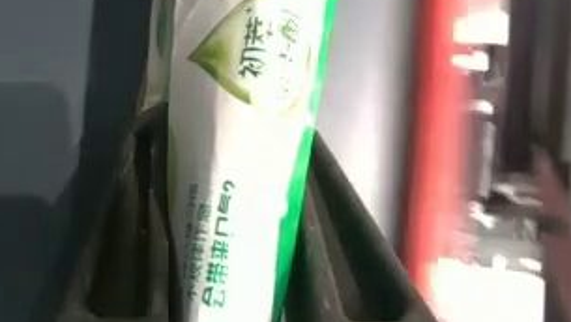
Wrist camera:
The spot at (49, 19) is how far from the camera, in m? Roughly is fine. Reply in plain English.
The camera sees the spot at (49, 19) at a depth of 0.14 metres.
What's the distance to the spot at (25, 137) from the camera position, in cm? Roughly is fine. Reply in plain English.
The range from the camera to the spot at (25, 137) is 13 centimetres.
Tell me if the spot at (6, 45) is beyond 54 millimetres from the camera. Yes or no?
yes
